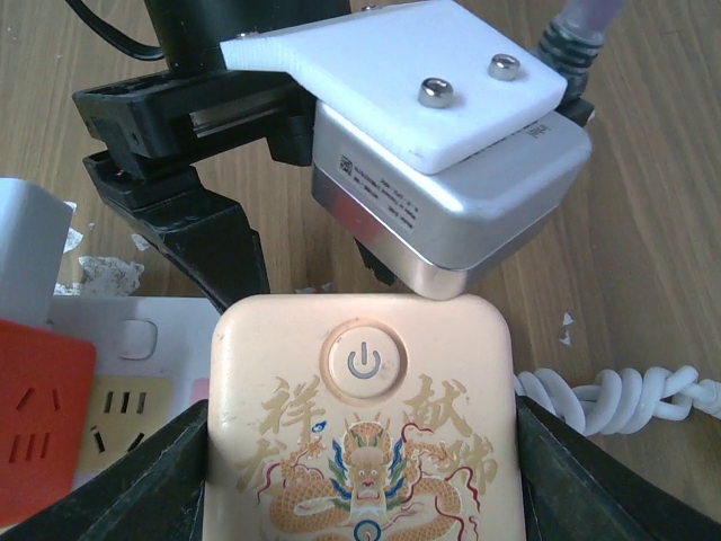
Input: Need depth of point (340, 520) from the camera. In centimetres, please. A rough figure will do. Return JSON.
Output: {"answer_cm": 7}
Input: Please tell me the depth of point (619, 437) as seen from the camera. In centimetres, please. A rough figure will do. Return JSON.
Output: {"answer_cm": 19}
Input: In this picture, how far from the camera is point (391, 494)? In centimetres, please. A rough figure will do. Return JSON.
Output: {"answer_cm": 7}
